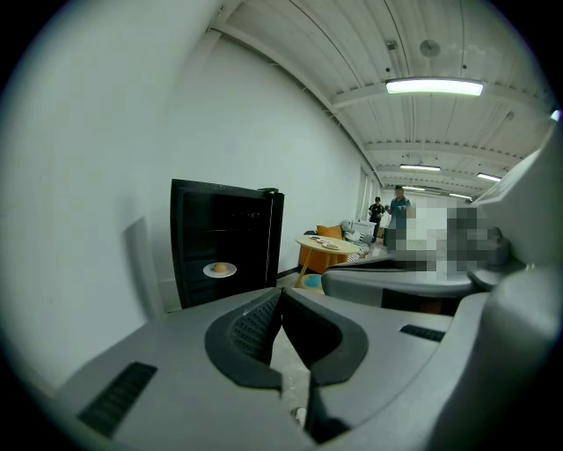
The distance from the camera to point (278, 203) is 56 cm.
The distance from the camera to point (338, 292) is 8 cm.
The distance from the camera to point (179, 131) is 71 cm.
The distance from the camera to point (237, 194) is 48 cm.
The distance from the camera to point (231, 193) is 46 cm.
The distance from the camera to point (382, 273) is 7 cm.
